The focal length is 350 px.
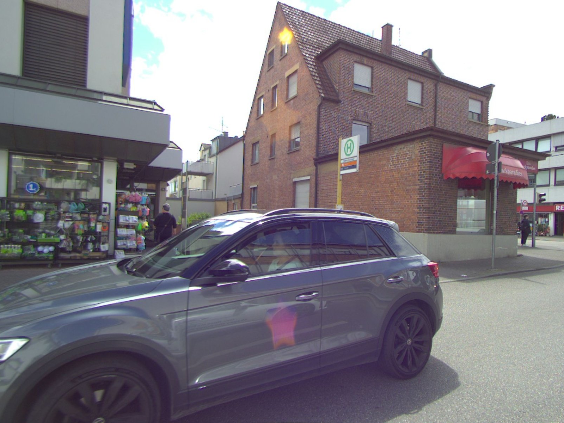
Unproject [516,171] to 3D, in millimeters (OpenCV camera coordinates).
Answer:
(8096, -1318, 11679)

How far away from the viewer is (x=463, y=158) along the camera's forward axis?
1088cm

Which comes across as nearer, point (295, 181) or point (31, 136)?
point (31, 136)

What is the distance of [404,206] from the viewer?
465 inches

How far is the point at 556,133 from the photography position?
36.5 meters

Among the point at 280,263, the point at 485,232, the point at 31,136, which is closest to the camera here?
the point at 280,263

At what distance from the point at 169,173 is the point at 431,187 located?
375 inches

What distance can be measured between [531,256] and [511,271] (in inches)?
171

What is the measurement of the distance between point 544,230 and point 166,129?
42.7 metres

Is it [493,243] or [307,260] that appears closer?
[307,260]

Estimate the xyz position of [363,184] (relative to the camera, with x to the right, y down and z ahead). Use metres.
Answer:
(3.27, -1.05, 13.77)

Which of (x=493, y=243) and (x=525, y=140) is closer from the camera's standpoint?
(x=493, y=243)

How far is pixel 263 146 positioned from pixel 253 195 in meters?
3.54

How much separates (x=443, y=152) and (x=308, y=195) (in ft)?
24.7

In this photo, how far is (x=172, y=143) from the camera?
13450mm

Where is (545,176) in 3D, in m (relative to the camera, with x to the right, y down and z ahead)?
(29.15, -3.74, 37.33)

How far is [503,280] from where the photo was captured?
333 inches

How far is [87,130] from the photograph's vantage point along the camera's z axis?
7.89 meters

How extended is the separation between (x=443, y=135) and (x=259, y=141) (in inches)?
559

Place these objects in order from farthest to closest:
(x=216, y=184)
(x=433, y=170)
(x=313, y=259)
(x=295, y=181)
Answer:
(x=216, y=184) > (x=295, y=181) > (x=433, y=170) > (x=313, y=259)

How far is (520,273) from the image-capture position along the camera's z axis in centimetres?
925

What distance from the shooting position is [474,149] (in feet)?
36.2

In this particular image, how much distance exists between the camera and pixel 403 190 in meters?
11.9
